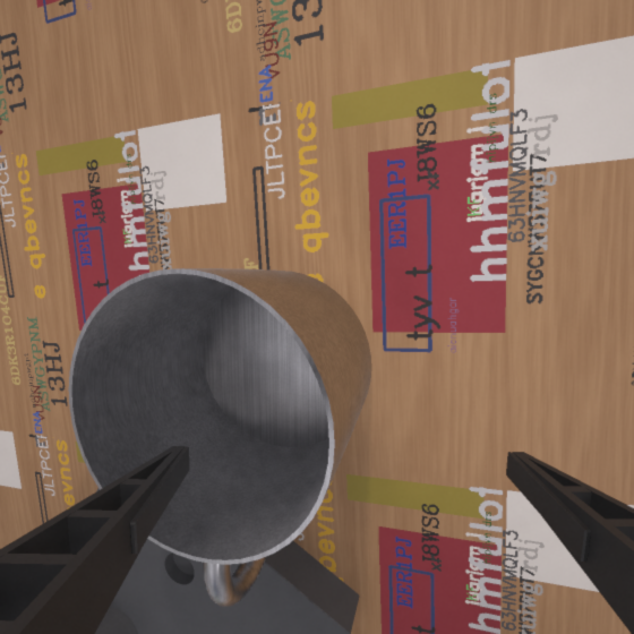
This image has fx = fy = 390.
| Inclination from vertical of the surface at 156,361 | 2 degrees |
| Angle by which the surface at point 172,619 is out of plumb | 90 degrees |
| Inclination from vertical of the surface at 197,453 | 2 degrees |
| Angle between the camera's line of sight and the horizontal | 71 degrees |
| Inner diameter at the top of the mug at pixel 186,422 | 3.7 inches |
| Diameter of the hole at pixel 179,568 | 0.7 inches |
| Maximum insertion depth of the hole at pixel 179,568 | 0.3 inches |
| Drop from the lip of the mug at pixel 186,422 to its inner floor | 3.0 inches |
